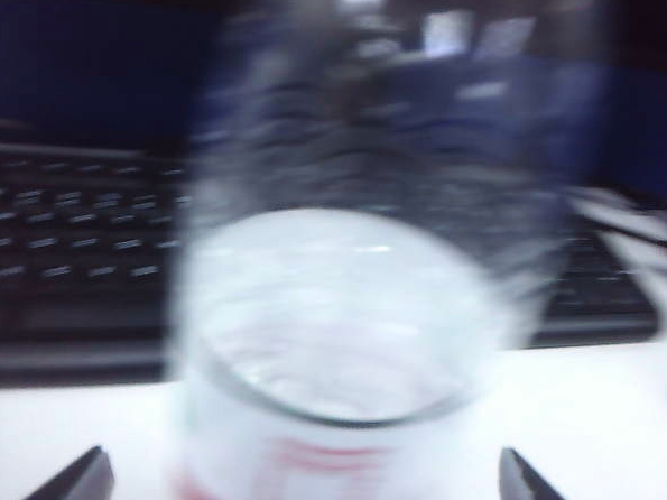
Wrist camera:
what is distance of the point at (x=75, y=213) to the camera
[centimetres] Roughly is fine. Number only. -> 28
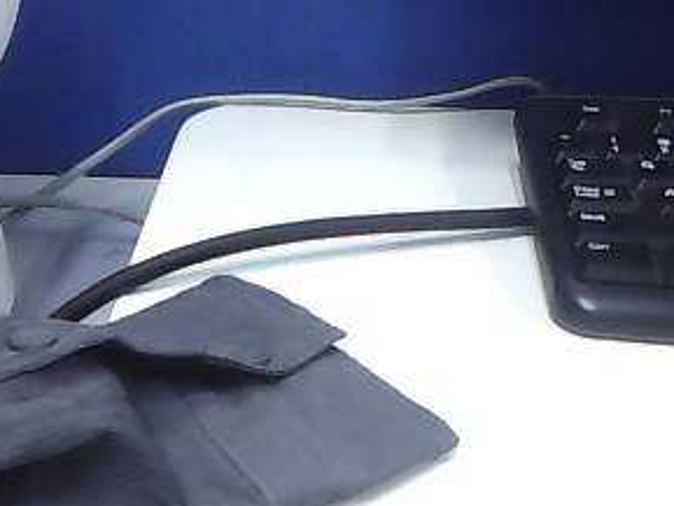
what is distance of the point at (x=481, y=472) to the camera
[centimetres] Roughly is fine. Number only. -> 29
